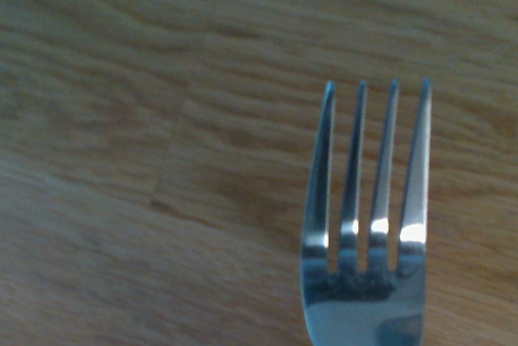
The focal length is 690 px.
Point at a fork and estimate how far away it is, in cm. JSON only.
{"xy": [365, 314], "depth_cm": 15.7}
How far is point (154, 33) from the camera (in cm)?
17.5
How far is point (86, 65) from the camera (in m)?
0.176
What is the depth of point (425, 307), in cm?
16.3
